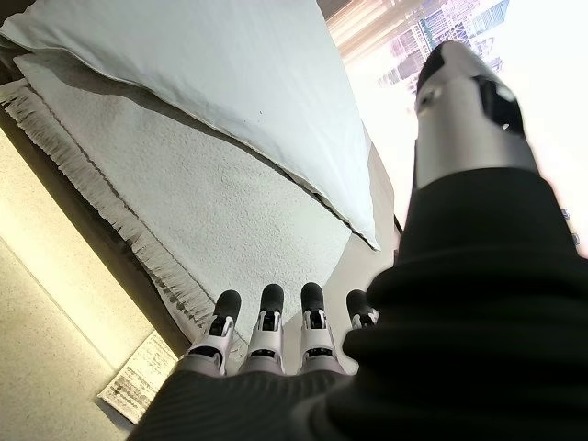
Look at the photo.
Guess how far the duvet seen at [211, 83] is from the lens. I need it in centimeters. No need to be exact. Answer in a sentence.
The camera is separated from the duvet seen at [211, 83] by 51 centimeters.
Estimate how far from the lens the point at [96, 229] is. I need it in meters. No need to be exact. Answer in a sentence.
Relative to the camera, the point at [96, 229] sits at a depth of 0.52 meters.
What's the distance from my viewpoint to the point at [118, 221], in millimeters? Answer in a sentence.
The camera is separated from the point at [118, 221] by 503 millimeters.
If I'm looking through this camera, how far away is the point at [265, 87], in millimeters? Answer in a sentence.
Along the camera's viewing axis, the point at [265, 87] is 621 millimeters out.
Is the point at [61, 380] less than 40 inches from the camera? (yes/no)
Yes.
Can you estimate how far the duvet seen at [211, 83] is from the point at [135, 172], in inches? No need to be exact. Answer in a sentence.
The straight-line distance between the point at [135, 172] and the duvet seen at [211, 83] is 8 inches.
